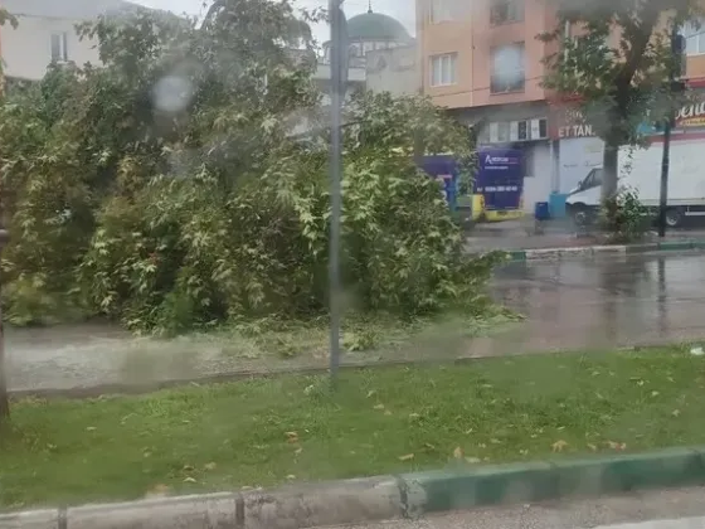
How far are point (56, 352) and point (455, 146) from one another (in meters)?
3.62

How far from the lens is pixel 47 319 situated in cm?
759

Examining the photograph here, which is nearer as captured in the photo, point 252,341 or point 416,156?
point 252,341

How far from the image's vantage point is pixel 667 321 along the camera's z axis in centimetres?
755

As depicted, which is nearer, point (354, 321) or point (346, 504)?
point (346, 504)

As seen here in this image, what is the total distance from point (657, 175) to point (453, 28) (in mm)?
15144

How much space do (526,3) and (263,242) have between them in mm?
2989

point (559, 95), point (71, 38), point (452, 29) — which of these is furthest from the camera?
point (559, 95)

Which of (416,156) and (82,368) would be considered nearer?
(82,368)

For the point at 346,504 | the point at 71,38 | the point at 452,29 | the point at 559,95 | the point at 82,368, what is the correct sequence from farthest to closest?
1. the point at 559,95
2. the point at 71,38
3. the point at 82,368
4. the point at 452,29
5. the point at 346,504

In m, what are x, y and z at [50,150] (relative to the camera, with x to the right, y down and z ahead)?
(-2.53, -0.95, 7.80)

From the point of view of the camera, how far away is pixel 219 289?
23.1 feet

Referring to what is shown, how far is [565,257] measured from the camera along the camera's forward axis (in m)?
13.8

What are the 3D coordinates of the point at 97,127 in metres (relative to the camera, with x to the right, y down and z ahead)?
(-2.24, -1.20, 8.20)

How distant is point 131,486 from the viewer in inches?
145

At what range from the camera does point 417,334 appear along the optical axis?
6.87 meters

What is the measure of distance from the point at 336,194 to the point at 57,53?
4.78 metres

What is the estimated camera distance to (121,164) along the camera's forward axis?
785 centimetres

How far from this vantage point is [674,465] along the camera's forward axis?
156 inches

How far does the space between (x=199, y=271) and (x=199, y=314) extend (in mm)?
327

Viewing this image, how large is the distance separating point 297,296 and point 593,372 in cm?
259

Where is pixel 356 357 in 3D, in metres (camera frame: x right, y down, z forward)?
(0.03, 0.61, 6.20)

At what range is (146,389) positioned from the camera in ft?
17.3
